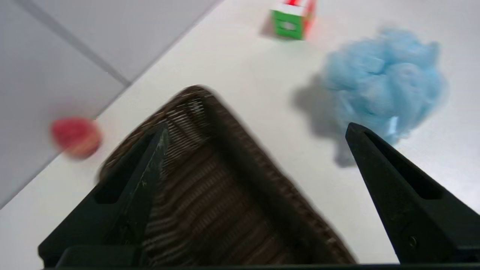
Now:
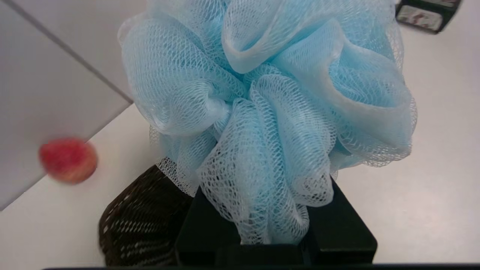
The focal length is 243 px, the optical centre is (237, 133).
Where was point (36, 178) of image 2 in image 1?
[51, 156]
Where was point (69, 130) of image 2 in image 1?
[75, 110]
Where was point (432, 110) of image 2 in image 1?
hidden
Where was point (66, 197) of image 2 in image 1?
[76, 170]
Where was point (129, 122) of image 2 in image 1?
[128, 101]
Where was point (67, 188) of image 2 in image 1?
[77, 163]
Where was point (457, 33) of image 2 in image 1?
out of view
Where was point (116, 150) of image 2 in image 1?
[117, 126]
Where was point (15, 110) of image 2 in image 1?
[26, 90]
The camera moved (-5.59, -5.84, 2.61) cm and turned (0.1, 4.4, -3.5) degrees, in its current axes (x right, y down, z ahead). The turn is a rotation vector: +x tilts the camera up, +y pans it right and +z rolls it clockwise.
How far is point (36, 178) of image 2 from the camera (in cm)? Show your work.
Same point in image 1: (51, 156)
Lens distortion: small
With the camera's turn undone = (51, 156) rotated by (-0.1, -4.4, 3.5) degrees = (18, 145)
Shift in y = 145 − 178 = -33 px
Pixels from centre = 145 − 133 = 12 px
Depth = (focal length × move down − pixels from centre × move ahead) / shift = (243 × (-5.84) − 12 × 2.61) / (-33) = (-1419.12 − 31.32) / (-33) = -1450.44 / (-33) = 44.0 cm
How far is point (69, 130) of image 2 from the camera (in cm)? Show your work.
Same point in image 1: (75, 110)
Lens distortion: small
With the camera's turn undone = (75, 110) rotated by (-0.1, -4.4, 3.5) degrees = (48, 98)
Shift in y = 98 − 130 = -32 px
Pixels from centre = 98 − 133 = -35 px
Depth = (focal length × move down − pixels from centre × move ahead) / shift = (243 × (-5.84) − (-35) × 2.61) / (-32) = (-1419.12 − (-91.35)) / (-32) = -1327.77 / (-32) = 41.5 cm
